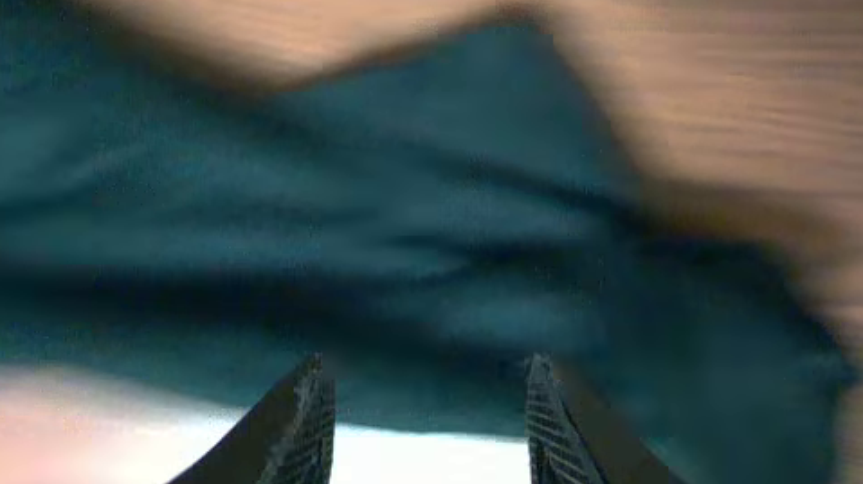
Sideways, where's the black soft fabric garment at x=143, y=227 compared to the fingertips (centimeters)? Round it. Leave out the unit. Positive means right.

-16

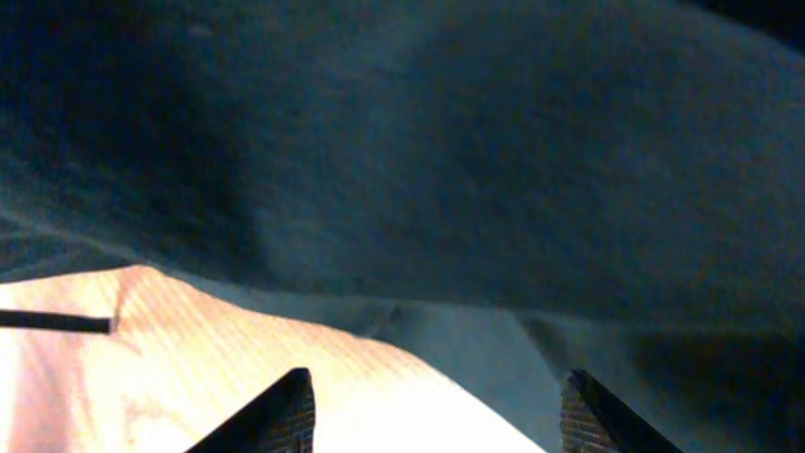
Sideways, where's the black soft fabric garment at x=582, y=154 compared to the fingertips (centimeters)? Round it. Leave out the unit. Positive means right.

5

